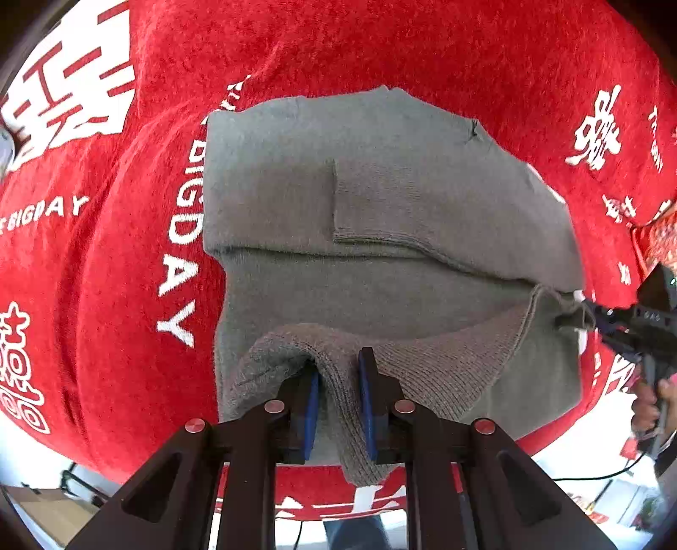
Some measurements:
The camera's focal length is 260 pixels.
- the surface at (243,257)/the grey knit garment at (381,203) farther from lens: the grey knit garment at (381,203)
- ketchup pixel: ketchup not found
